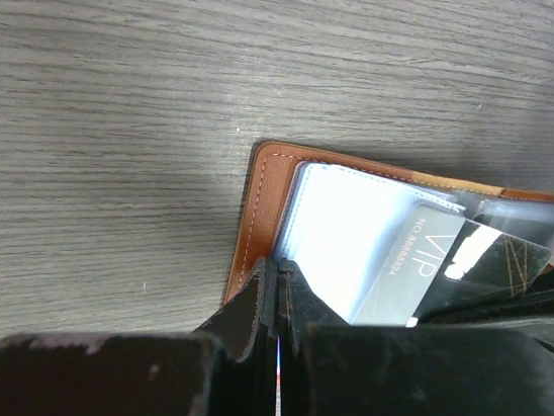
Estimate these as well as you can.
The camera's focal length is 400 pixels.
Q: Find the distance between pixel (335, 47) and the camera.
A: 0.130 m
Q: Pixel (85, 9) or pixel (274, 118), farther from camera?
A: pixel (274, 118)
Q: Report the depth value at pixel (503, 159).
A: 0.185 m
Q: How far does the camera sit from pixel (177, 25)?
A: 0.109 m
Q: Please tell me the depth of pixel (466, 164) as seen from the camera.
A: 0.176 m
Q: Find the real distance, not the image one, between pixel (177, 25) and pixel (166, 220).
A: 0.058 m
